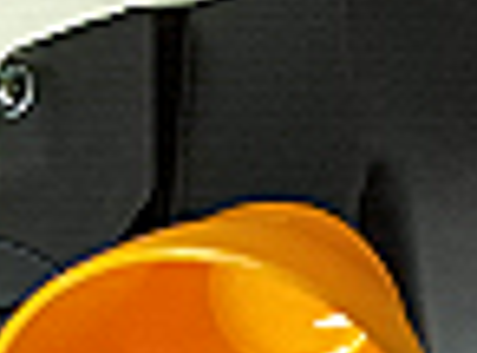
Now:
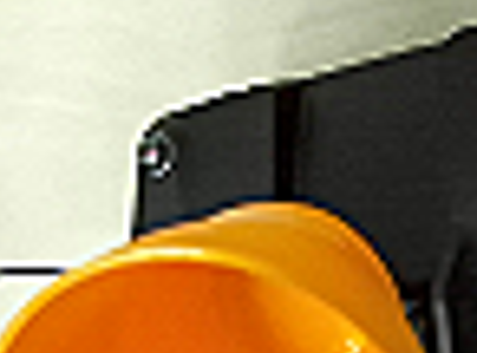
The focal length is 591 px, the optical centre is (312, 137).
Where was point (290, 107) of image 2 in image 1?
[174, 35]
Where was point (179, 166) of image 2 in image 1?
[39, 105]
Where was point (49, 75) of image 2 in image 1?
out of view
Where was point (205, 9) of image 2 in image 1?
out of view
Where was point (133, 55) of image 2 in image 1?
out of view
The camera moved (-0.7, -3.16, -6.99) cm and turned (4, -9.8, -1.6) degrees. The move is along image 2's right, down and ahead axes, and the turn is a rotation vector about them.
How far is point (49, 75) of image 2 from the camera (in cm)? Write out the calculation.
Match in image 1: out of view, so can't triangulate
Depth by eye ≈ 140.3 cm
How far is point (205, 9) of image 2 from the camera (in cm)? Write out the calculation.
Match in image 1: out of view, so can't triangulate
Depth by eye ≈ 111.7 cm
